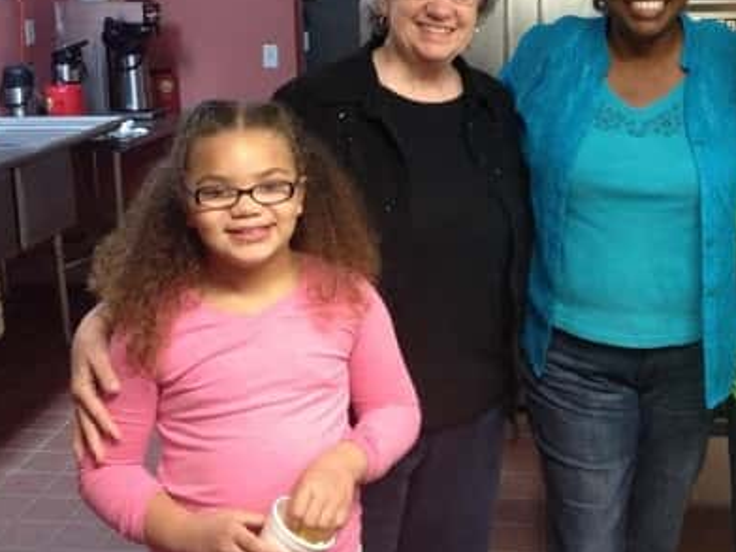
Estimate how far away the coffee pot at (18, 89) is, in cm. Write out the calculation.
Opposite edges: (18, 62), (18, 116)
Actual span: about 23.3 cm
Apparent span = 116 - 62 = 54 px
Focal length: about 1010 px
Depth = focal length * actual span / apparent span = 1010 * 23.3 / 54 = 435.8 cm
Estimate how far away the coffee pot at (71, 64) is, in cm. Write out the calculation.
Opposite edges: (69, 43), (69, 84)
Actual span: about 19.1 cm
Apparent span = 84 - 43 = 41 px
Depth = focal length * actual span / apparent span = 1010 * 19.1 / 41 = 470.5 cm
